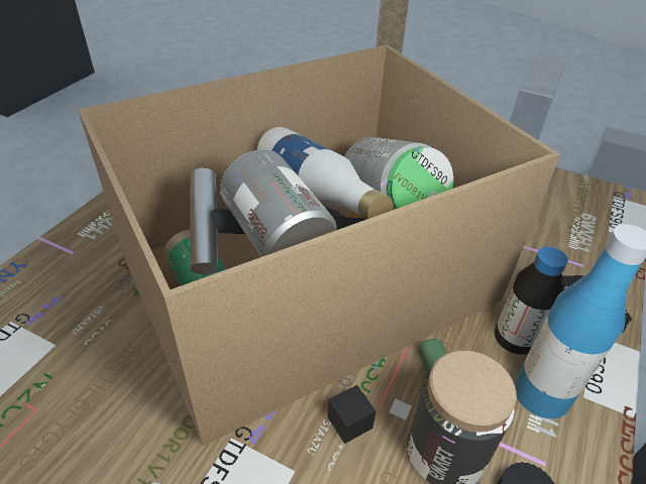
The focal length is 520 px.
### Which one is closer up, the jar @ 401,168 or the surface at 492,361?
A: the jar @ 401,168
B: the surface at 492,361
B

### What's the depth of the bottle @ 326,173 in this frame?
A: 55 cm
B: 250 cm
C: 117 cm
A

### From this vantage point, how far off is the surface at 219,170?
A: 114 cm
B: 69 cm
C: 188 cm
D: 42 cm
B

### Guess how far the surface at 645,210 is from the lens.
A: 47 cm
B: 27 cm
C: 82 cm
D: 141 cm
C

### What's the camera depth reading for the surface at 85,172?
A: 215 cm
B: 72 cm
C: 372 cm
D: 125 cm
A

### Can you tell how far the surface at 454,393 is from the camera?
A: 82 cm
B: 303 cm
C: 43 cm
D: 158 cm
C

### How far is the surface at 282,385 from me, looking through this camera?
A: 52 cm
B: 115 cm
A

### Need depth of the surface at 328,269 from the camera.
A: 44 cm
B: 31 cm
A

